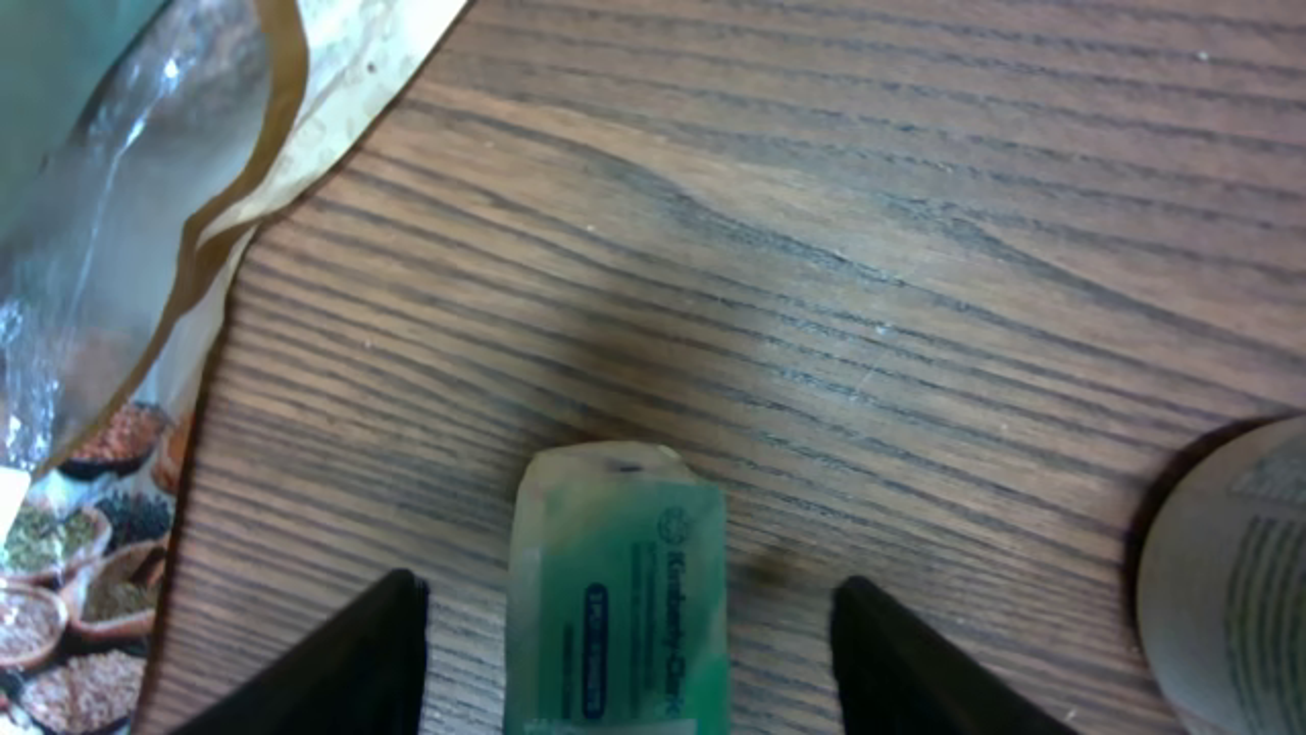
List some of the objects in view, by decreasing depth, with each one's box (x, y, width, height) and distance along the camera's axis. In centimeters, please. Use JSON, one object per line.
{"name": "plastic food bag", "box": [0, 0, 461, 733], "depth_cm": 10.2}
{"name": "white cylindrical container", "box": [1137, 416, 169, 319], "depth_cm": 10.0}
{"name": "plastic food bag", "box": [504, 443, 225, 292], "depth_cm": 7.3}

